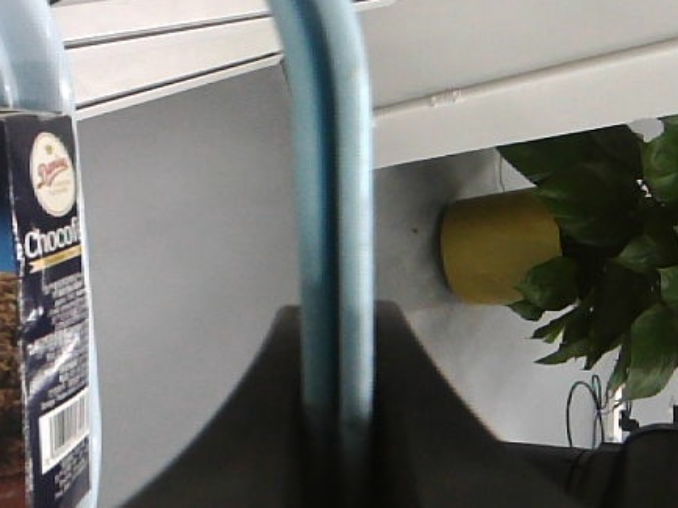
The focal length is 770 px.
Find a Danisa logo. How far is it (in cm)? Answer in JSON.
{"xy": [52, 172], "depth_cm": 21.4}
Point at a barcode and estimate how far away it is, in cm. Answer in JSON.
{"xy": [66, 422], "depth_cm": 22.3}
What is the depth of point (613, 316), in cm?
149.7
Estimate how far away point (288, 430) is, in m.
0.086
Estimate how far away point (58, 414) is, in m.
0.220
